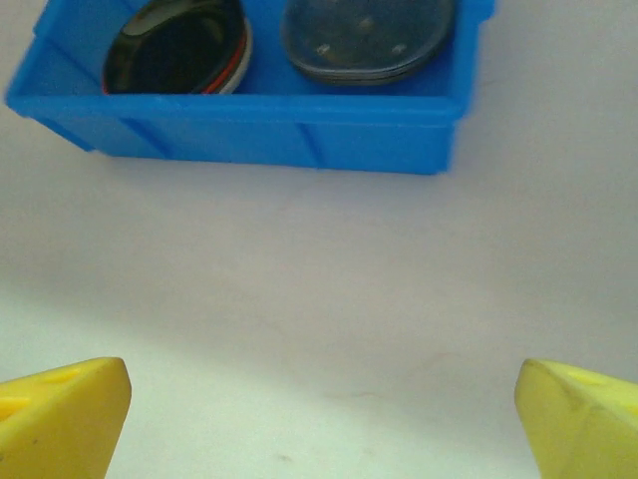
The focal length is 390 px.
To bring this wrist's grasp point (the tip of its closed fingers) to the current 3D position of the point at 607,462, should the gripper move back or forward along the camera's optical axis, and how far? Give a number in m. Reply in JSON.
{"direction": "back", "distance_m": 0.028}

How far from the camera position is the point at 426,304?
0.889ft

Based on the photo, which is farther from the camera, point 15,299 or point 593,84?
point 15,299

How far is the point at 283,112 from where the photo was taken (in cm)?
23.7

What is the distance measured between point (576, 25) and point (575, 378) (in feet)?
1.15

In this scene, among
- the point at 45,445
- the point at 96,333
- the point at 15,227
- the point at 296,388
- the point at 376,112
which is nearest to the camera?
the point at 45,445

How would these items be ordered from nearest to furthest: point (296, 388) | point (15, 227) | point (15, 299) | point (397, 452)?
1. point (397, 452)
2. point (296, 388)
3. point (15, 299)
4. point (15, 227)

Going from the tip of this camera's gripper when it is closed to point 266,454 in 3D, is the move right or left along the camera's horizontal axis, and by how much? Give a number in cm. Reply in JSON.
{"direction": "left", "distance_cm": 3.5}

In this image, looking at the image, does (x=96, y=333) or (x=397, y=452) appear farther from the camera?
(x=96, y=333)

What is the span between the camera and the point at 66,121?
322 mm

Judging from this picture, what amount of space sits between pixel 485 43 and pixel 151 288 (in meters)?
0.36

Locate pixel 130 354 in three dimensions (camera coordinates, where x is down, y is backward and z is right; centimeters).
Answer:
(9.4, -31.6, -15.2)

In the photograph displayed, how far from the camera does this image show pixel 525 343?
247mm

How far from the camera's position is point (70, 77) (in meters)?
0.36

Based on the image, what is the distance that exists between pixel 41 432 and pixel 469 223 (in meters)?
0.27

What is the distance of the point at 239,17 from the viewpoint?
353 millimetres

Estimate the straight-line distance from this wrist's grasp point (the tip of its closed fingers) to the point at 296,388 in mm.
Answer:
194

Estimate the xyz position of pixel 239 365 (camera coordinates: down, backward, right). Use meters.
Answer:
(0.093, -0.290, -0.057)

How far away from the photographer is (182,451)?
27.9cm

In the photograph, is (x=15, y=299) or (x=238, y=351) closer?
(x=238, y=351)

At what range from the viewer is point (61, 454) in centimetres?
7.2

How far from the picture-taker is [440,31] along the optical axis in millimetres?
309

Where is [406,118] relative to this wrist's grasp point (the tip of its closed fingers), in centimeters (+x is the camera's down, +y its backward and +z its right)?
(-10.0, -12.0, 4.7)

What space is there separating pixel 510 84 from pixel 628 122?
8.6 centimetres

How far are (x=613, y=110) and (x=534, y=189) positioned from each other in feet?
0.28

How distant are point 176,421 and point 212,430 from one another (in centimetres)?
3.1

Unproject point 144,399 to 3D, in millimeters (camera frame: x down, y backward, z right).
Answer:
(123, -300, -134)
